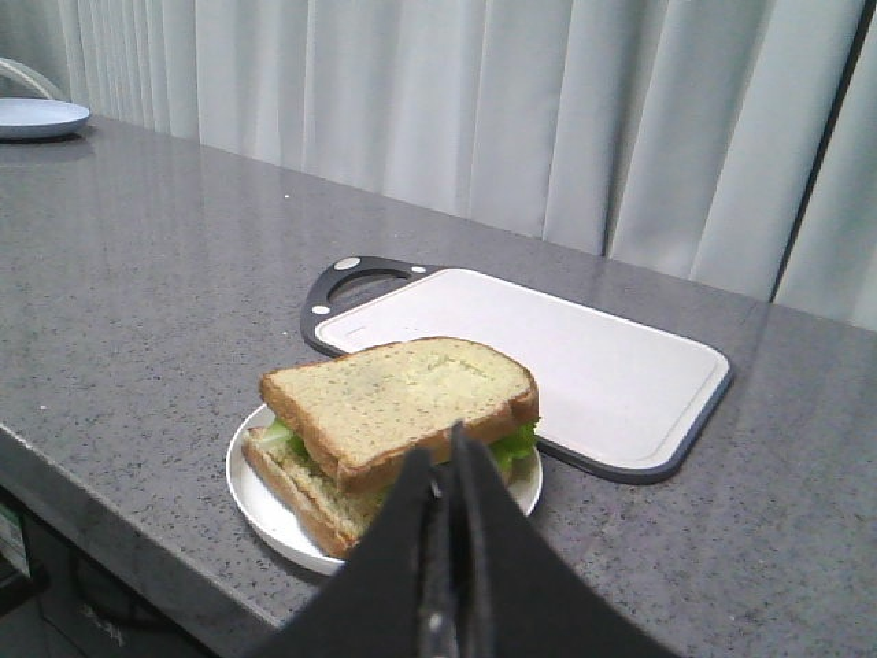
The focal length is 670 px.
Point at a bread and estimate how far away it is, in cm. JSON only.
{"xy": [361, 407], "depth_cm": 36.2}
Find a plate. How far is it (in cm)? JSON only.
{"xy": [272, 520], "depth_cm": 36.3}
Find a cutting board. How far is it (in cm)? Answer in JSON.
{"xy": [628, 390], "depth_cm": 52.7}
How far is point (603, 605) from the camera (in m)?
0.069
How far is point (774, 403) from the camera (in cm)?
54.2
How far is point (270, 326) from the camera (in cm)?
58.4
